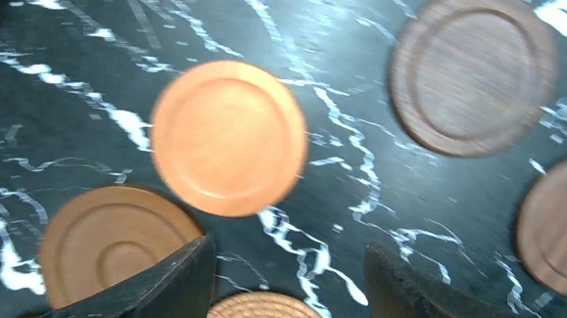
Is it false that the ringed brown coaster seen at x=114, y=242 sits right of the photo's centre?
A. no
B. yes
B

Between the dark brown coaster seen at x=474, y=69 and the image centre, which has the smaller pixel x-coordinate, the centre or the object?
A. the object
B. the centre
B

